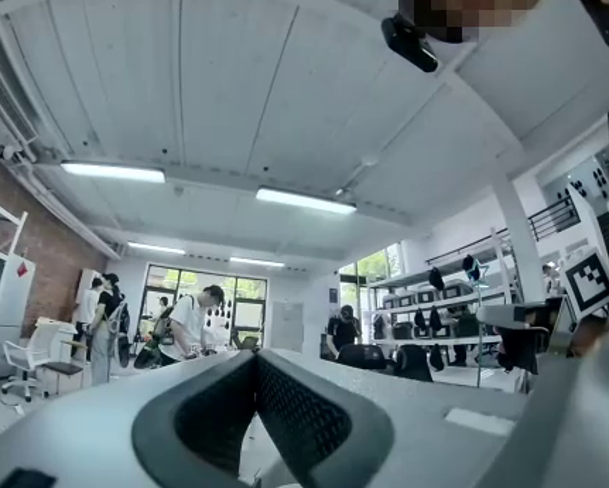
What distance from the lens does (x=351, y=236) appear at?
434.1cm

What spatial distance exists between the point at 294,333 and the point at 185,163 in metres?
5.032

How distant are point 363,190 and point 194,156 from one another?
7.328ft

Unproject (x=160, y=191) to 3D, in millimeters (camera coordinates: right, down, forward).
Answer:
(-2095, -784, 2616)

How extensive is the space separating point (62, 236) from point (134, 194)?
6.820 feet

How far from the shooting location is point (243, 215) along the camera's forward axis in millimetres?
3450

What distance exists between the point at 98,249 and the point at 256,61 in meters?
5.663

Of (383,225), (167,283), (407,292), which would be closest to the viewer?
(407,292)

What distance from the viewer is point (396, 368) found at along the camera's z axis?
137.7 cm

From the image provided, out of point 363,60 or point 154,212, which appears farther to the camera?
point 154,212

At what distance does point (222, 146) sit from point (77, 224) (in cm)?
344.1

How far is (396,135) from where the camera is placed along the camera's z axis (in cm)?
203.0

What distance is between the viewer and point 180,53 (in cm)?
106.4

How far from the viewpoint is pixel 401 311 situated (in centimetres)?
307.8

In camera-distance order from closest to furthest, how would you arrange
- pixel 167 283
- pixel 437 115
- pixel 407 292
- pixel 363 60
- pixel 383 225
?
pixel 363 60, pixel 437 115, pixel 407 292, pixel 383 225, pixel 167 283

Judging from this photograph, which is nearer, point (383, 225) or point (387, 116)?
point (387, 116)

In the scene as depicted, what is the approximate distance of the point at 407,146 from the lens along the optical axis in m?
2.167

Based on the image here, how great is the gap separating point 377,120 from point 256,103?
3.732 feet

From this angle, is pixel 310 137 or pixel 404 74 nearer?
pixel 404 74

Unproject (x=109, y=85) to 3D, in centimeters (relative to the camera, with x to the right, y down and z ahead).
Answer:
(-160.9, -141.2, 107.9)

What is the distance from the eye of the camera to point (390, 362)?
1442mm

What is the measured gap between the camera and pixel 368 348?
1526 millimetres

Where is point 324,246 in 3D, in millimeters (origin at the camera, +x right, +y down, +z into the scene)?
(449, 65, 4869)
